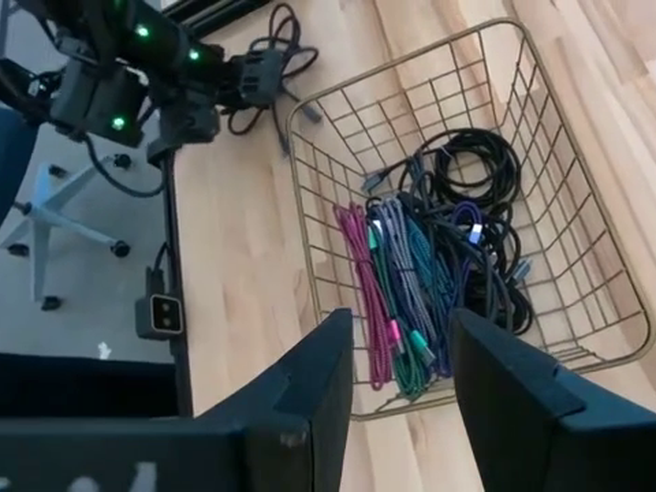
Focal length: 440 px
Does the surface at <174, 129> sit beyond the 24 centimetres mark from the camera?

Yes

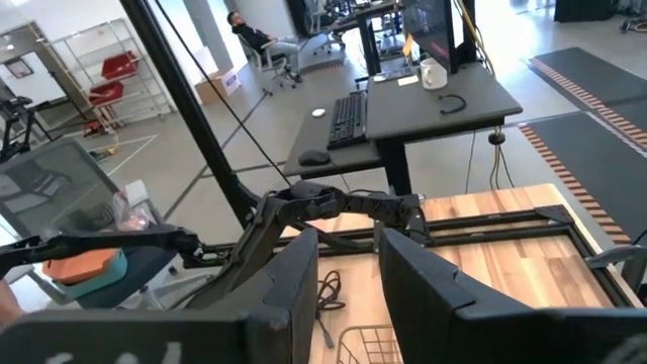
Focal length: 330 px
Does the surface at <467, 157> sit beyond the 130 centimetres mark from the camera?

Yes

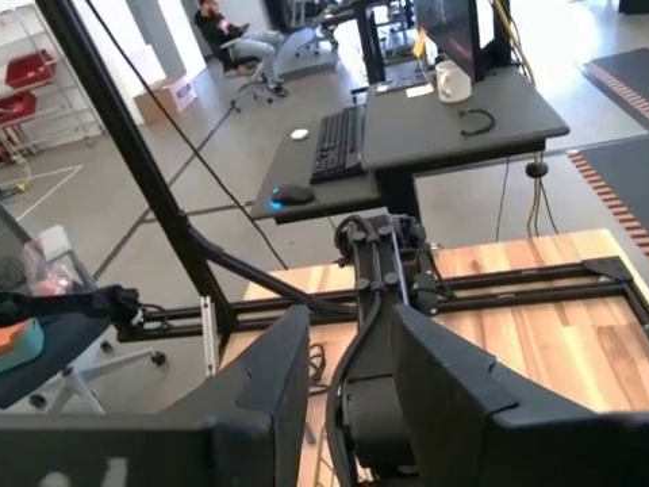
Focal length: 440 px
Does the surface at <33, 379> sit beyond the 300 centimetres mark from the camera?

No

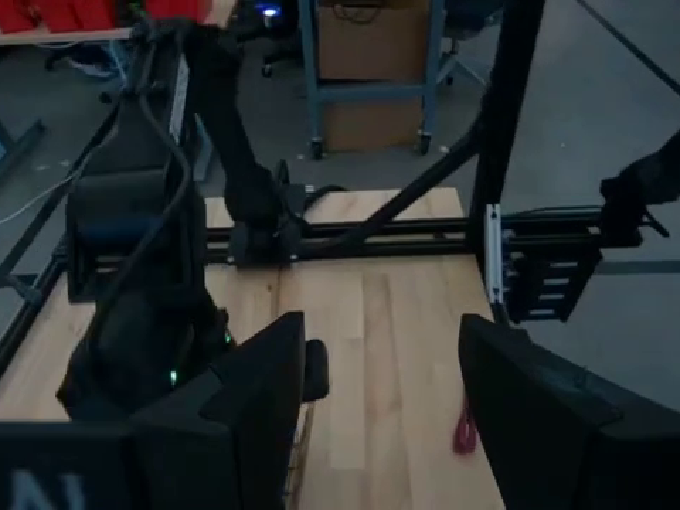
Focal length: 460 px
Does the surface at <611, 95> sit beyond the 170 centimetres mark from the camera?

Yes

